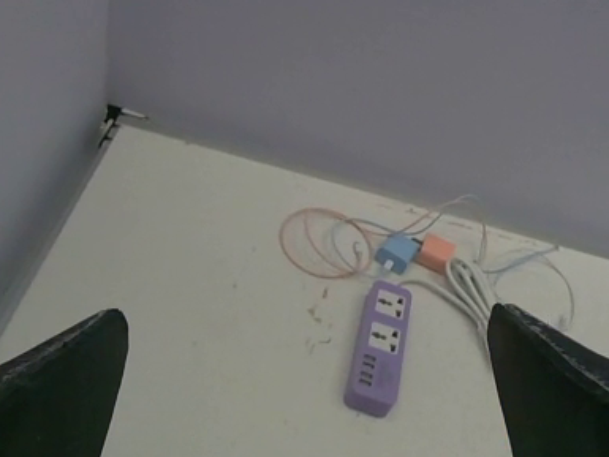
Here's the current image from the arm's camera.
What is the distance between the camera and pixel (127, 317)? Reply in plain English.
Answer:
Maybe 65.3 cm.
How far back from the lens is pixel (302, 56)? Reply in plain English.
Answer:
I'd estimate 79.4 cm.
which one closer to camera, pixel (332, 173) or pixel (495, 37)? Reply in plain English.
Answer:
The nearer one is pixel (495, 37).
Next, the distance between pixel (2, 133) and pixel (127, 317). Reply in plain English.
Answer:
It comes to 21.5 cm.
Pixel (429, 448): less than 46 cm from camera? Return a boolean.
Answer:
False
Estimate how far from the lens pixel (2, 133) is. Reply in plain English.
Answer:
Close to 57.6 cm.
